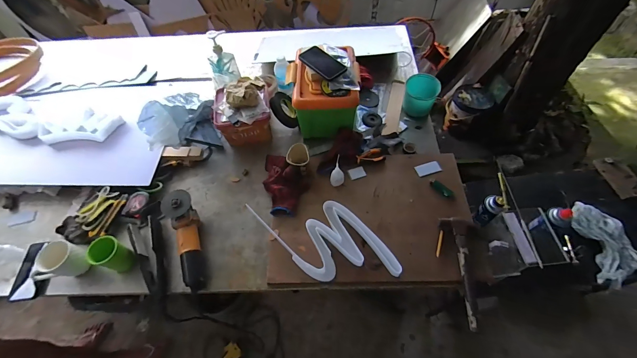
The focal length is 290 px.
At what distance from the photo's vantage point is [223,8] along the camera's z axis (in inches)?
75.33

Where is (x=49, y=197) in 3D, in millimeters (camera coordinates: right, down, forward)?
(-893, 61, 974)

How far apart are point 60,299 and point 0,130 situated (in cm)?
88.3

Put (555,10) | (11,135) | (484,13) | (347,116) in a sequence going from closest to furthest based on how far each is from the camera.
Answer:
(347,116)
(11,135)
(555,10)
(484,13)

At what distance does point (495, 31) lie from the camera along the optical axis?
1.555 metres

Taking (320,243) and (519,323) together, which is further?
(519,323)

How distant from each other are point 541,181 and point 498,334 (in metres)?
0.736

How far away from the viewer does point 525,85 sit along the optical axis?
146.8 centimetres

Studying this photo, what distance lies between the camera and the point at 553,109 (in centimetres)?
172.5

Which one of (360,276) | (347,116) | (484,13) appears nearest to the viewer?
(360,276)

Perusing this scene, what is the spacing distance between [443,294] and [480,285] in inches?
18.84

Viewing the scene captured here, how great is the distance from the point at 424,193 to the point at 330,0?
5.242 feet

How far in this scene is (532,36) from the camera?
4.470 feet

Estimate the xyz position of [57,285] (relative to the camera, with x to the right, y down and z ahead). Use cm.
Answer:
(-73.4, 30.1, 82.5)

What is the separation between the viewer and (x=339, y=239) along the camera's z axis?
31.80 inches

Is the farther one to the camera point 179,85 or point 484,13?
point 484,13

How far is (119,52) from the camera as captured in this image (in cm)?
139.1

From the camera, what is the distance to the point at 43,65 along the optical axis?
1306 mm

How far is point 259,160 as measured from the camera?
100.4 cm

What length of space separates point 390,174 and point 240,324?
1.019 metres

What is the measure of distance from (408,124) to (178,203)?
81.3cm

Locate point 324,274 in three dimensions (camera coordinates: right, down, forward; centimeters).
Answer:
(1.8, 25.8, 77.7)

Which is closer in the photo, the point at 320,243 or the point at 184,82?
the point at 320,243
